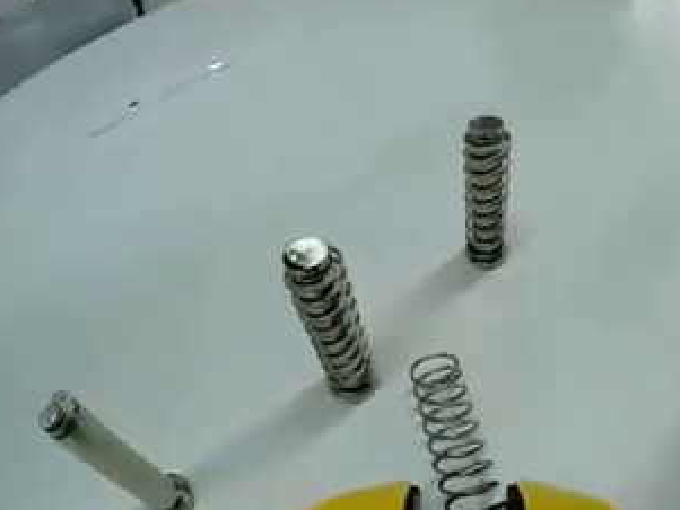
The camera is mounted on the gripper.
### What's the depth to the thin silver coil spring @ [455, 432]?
Depth: 5.2 in.

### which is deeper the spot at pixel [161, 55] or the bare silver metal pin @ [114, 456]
That's the spot at pixel [161, 55].

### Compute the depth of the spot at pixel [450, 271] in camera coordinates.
Close to 7.0 in.

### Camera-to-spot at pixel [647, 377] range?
I'd say 4.9 in.

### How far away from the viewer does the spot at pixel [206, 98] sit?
I'd say 14.7 in.

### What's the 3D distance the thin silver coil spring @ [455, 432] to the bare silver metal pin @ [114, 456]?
That's roughly 3.9 in.

